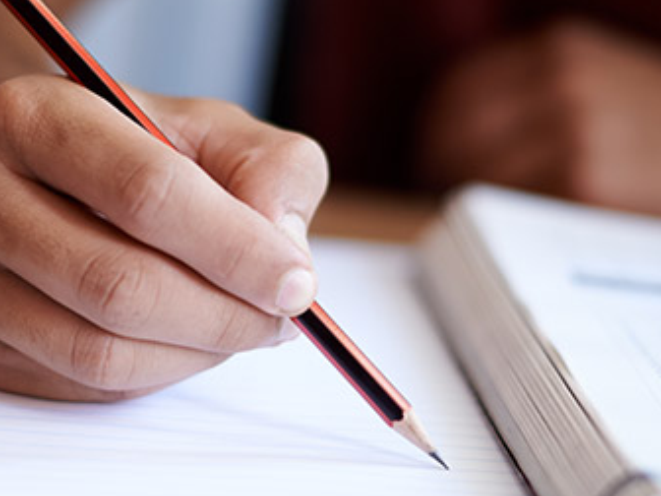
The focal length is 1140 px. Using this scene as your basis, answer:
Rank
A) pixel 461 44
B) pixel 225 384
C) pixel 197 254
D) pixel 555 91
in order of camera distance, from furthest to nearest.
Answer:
pixel 461 44
pixel 555 91
pixel 225 384
pixel 197 254

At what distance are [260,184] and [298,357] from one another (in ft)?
0.33

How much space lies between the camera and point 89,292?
377mm

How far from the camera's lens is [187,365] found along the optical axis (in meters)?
0.40

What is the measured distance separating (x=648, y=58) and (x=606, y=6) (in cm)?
8

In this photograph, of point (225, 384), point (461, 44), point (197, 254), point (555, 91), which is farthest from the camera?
point (461, 44)

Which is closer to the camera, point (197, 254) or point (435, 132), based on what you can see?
point (197, 254)

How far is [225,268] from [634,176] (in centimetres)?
42

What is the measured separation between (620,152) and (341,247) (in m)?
0.21

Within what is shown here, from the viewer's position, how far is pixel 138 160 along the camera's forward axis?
1.20 feet

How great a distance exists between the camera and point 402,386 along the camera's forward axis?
0.46m

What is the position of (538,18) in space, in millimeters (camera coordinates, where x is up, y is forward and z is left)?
(175, 884, -158)

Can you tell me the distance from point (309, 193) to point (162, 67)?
107 inches

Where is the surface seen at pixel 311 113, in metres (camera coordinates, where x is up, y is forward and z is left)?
(0.12, 0.98, 0.02)

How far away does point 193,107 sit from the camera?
436mm

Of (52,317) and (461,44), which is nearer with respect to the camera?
(52,317)

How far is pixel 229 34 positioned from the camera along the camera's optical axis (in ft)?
9.57

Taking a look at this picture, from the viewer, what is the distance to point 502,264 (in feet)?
1.63

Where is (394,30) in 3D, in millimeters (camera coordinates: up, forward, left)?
(177, 934, -51)

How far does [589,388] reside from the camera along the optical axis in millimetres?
386

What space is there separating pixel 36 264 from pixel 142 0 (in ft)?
8.94

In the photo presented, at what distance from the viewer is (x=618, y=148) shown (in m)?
0.72

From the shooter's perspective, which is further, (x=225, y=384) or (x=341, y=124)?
(x=341, y=124)
